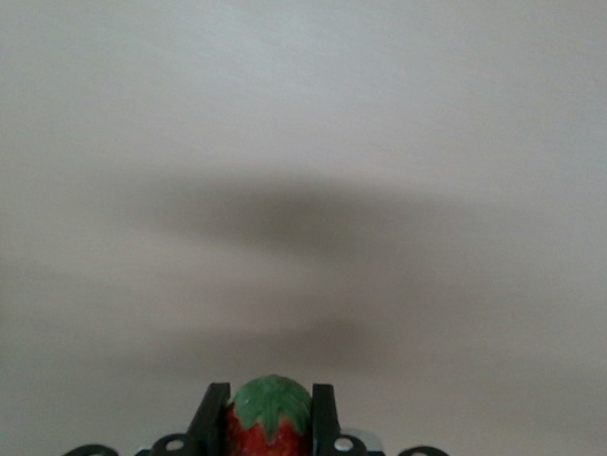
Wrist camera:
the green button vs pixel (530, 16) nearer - No green button in view
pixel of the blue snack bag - No blue snack bag in view
